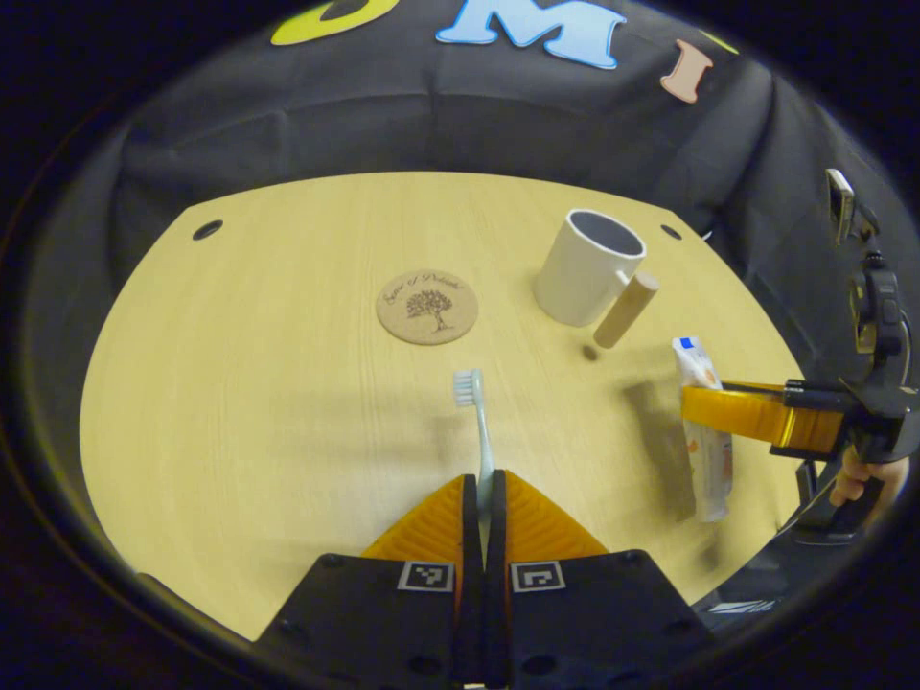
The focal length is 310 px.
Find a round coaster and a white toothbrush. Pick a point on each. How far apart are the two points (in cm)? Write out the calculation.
Round coaster: at (426, 300), depth ~ 31.5 cm
White toothbrush: at (469, 396), depth ~ 17.4 cm
Gap in the image plane ~ 10.4 cm
Depth gap = 31.5 - 17.4 = 14.1 cm
Straight-line distance = sqrt(gap in the image plane**2 + depth gap**2) = sqrt(10.4**2 + 14.1**2) = 17.5 cm
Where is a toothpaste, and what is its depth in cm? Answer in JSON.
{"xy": [707, 442], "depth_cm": 17.9}
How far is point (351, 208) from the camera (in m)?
0.41
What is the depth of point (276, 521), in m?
0.17
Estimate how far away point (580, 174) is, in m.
0.64
